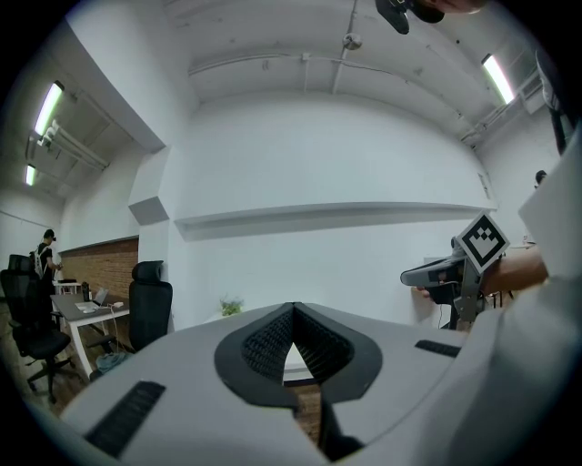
**I want to know how far the spot at (x=205, y=225) is from the camera.
[a] 2.308 metres
[b] 0.492 metres
[c] 1.066 metres**
c

**What's the distance between the spot at (x=223, y=316) and the spot at (x=205, y=225)?
[a] 1.492 metres
[b] 0.744 metres**
b

**What distance separates the spot at (x=406, y=245) from the camera?
[a] 1.046 metres
[b] 0.522 metres**
a

**Compared with the spot at (x=183, y=125), is the spot at (x=223, y=316) farther from the camera?
[a] No
[b] Yes**
a

